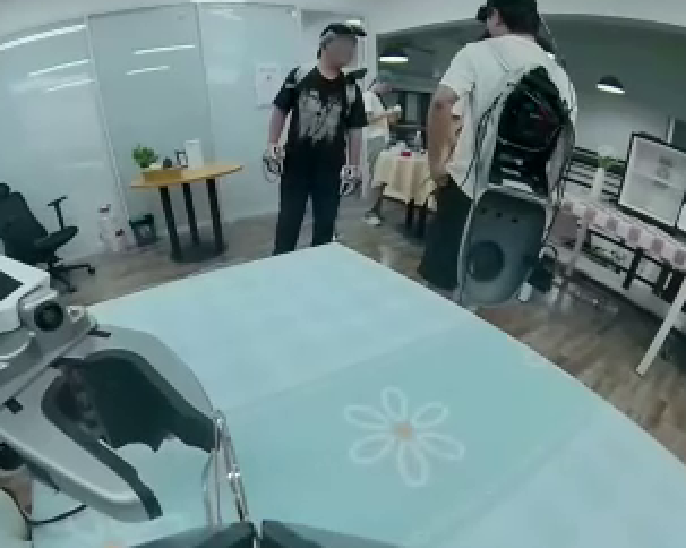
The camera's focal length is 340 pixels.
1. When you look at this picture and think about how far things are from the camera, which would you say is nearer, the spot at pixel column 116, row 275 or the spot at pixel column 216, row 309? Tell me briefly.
The spot at pixel column 216, row 309 is closer.
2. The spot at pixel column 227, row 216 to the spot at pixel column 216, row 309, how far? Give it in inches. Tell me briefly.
I get 126.6 inches.
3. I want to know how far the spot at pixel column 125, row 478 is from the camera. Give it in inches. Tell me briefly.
That's 4.2 inches.
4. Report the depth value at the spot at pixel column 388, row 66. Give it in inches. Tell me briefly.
Approximately 182.3 inches.
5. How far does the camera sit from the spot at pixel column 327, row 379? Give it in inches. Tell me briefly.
19.4 inches, roughly.
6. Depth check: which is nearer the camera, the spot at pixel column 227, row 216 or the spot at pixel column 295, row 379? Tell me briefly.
the spot at pixel column 295, row 379
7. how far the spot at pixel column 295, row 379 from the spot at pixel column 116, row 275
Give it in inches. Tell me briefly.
Approximately 108.6 inches.
